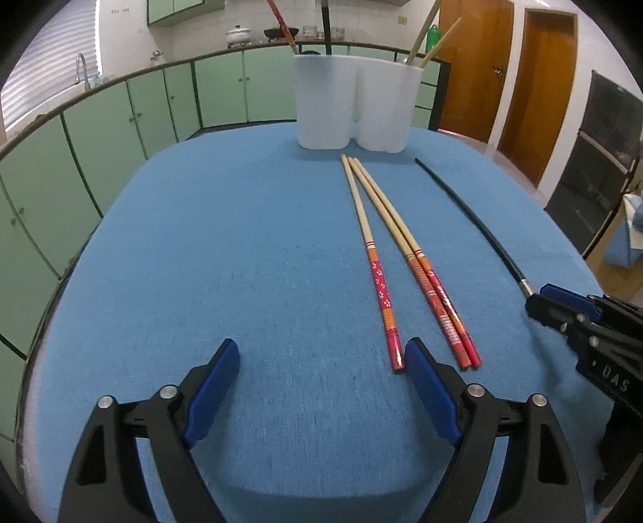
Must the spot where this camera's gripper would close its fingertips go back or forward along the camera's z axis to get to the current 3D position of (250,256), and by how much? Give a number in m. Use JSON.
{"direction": "forward", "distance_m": 0.031}

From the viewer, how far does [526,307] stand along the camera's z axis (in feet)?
0.438

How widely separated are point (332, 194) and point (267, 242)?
79mm

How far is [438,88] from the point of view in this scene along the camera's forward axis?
141.6 cm

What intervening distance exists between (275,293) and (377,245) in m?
0.080

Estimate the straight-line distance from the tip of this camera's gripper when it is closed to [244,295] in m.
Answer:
0.052

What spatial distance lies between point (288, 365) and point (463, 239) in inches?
6.64

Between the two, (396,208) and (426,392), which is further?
(396,208)

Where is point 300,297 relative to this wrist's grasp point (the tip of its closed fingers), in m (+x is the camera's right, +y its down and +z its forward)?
(-0.012, -0.021, 0.012)

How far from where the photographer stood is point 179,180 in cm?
23.4

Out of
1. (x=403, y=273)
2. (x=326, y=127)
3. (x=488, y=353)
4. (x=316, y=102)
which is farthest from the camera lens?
(x=326, y=127)

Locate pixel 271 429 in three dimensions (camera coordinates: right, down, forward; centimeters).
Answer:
(-2.3, 7.1, 9.5)

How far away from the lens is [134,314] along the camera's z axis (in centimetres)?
12.7

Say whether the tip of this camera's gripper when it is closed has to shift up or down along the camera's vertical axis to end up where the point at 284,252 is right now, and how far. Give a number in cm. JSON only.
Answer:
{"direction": "up", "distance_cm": 4.9}

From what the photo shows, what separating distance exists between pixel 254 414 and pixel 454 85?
9.670 feet

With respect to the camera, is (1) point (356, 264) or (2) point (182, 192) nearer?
(1) point (356, 264)

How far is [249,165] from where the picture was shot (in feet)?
0.817

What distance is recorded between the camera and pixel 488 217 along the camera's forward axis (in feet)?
0.684

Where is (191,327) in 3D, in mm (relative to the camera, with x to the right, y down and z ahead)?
(-75, 31, 126)

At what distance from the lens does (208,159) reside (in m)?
0.266

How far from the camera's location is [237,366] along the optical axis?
111 millimetres

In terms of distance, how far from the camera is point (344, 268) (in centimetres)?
15.7

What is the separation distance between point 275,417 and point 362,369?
0.048 m

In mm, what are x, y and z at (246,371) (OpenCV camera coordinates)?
(-37, 49, 113)

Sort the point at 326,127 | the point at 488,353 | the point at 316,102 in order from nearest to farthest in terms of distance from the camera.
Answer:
the point at 488,353 < the point at 316,102 < the point at 326,127

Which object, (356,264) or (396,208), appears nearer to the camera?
(356,264)

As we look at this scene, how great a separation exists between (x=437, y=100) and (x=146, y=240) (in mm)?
2227
